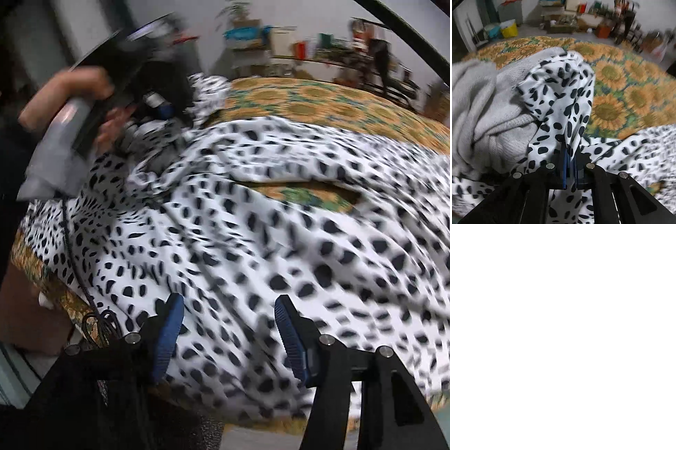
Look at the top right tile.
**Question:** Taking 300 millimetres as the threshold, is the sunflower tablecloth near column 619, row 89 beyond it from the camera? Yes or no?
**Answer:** no

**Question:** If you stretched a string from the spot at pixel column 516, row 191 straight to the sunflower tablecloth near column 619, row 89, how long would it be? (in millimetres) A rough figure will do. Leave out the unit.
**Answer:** 260

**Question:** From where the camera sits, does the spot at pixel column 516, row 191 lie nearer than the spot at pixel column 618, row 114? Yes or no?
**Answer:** yes

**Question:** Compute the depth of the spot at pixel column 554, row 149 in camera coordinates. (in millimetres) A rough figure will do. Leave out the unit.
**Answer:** 120

